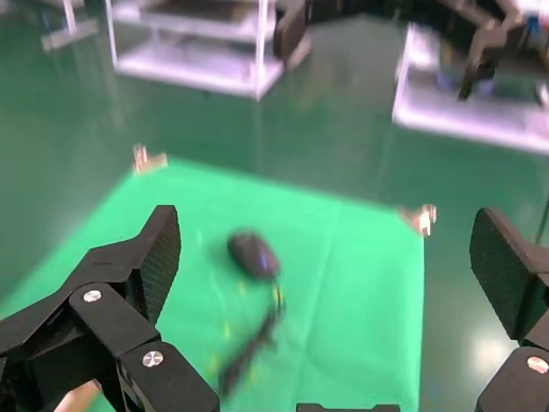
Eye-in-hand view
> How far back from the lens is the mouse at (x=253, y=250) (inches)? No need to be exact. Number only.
27
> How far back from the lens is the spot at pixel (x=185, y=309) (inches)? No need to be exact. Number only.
26
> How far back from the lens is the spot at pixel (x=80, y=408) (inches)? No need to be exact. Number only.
22
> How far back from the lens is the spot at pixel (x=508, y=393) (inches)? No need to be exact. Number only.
3
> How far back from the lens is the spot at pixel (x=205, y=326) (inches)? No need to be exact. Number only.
25
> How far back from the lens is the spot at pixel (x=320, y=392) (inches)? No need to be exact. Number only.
22
